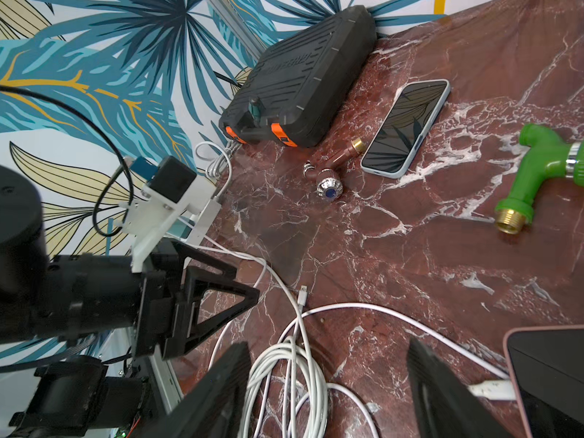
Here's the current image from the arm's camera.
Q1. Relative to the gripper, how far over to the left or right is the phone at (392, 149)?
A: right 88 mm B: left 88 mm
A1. A

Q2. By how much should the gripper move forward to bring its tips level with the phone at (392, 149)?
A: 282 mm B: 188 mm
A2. A

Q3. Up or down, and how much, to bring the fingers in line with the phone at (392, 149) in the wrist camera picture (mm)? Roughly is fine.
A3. Up 12 mm.

